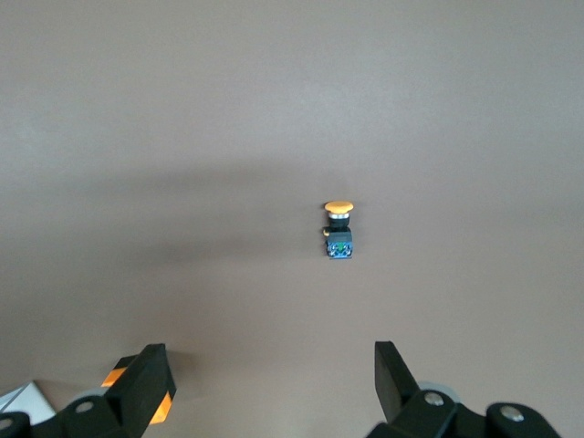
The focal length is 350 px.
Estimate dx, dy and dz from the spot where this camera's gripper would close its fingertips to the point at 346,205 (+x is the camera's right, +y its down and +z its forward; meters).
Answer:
(0.081, -0.080, 0.315)

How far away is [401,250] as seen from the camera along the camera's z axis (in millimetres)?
523

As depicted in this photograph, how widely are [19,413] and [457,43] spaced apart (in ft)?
1.801

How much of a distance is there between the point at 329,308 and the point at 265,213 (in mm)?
177

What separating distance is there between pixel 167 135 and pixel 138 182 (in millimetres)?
78

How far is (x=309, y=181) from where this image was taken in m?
0.496

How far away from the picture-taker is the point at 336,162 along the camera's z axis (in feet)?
1.613

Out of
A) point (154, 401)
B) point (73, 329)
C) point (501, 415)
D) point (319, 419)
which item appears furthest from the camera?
point (319, 419)

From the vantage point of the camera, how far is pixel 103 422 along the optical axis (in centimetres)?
9.6

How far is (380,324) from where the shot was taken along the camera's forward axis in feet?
1.798

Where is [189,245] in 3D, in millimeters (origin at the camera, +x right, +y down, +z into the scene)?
(-151, 35, 508)

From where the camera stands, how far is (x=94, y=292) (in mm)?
517

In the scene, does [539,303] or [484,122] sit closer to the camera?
[484,122]

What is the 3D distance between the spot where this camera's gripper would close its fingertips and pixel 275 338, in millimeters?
403

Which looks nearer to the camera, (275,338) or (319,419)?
(275,338)

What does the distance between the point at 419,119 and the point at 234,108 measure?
0.252m

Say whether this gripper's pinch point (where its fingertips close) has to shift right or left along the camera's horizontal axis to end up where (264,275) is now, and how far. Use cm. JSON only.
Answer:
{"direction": "left", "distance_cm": 3.4}

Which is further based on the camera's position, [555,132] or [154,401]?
[555,132]

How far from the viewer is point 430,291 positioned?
53.9cm

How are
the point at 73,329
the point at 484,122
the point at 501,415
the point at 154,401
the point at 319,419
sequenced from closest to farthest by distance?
the point at 501,415 < the point at 154,401 < the point at 484,122 < the point at 73,329 < the point at 319,419

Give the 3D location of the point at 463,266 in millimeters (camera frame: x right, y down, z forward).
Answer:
(255, 70, 533)

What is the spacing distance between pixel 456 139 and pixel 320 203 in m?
0.210

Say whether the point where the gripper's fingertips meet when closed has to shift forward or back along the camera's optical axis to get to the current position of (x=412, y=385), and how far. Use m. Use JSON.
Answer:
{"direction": "back", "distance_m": 0.050}

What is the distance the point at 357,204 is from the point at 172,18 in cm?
34.3

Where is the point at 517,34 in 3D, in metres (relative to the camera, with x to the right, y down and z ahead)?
(0.295, -0.246, 0.462)

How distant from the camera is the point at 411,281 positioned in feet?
1.753

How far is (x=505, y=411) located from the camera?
0.318 feet
